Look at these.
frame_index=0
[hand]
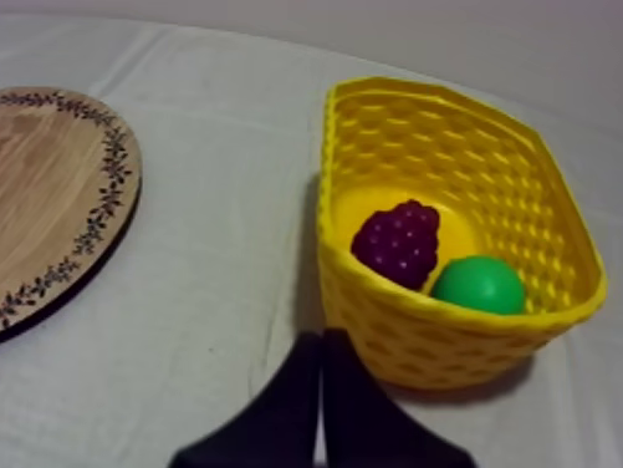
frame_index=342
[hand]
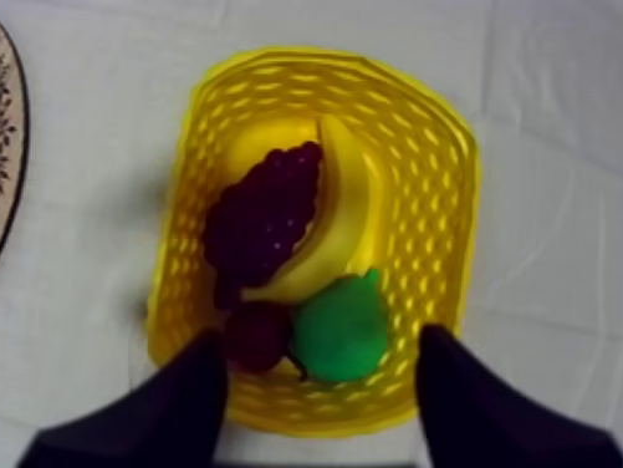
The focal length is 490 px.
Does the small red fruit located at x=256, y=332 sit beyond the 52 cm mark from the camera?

no

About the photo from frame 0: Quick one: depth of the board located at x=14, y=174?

34.8 cm

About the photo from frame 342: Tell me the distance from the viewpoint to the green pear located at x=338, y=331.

30.1 cm

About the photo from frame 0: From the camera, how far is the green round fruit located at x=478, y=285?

27.7 cm

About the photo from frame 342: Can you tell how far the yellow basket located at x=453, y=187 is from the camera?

30.3 cm

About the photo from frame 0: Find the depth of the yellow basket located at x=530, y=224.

33.9 cm

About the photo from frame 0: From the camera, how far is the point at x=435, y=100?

36.3 cm

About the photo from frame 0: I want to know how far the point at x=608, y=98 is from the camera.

58.2 cm

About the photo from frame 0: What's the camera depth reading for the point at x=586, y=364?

32.4 cm

